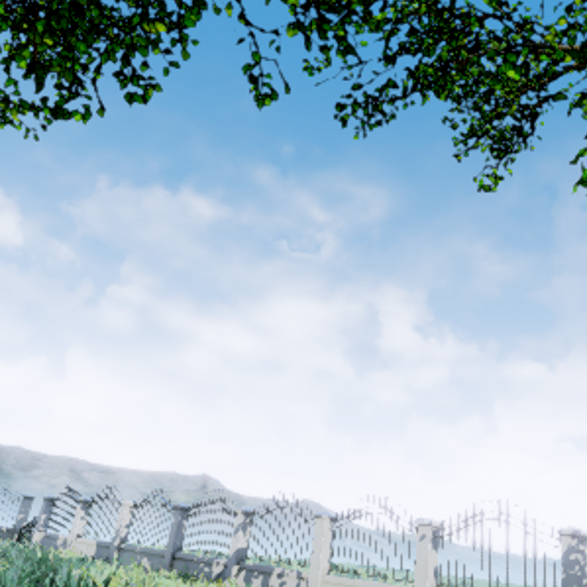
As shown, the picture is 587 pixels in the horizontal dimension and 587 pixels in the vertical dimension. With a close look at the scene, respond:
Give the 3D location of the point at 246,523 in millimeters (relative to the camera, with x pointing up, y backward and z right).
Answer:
(-6296, -18038, -1137)

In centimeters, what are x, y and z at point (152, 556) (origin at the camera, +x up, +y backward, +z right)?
(-818, -2086, -423)

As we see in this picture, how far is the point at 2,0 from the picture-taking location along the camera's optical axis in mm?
21385

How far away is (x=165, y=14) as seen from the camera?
10.7m

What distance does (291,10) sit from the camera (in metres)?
10.3

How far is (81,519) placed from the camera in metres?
25.2

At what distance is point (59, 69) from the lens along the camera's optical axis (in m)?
10.7

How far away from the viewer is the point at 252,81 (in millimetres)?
11207

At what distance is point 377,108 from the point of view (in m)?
20.6

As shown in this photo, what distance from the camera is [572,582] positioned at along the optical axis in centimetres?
1076

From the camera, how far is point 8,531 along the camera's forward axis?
94.5 ft
